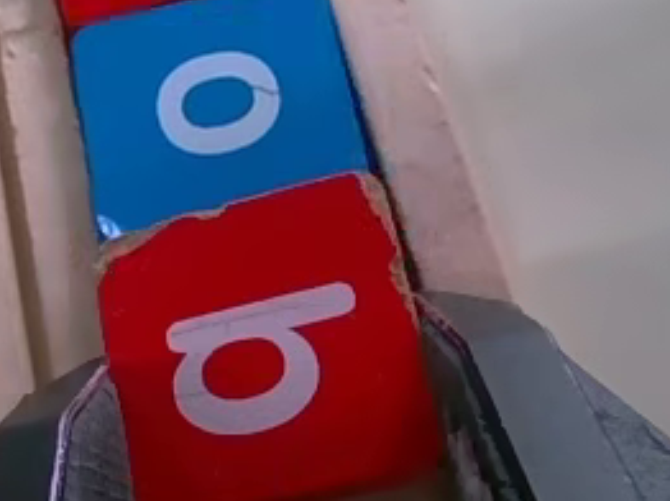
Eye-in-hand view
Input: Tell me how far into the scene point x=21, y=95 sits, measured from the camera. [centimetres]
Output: Its depth is about 12.7 centimetres.
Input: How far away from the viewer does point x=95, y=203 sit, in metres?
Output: Its depth is about 0.106 metres.
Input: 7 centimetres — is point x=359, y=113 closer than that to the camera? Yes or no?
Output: no
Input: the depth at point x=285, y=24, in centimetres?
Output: The camera is 11.3 centimetres from point x=285, y=24.
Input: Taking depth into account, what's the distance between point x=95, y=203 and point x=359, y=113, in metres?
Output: approx 0.034 metres
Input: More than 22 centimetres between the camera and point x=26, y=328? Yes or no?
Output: no
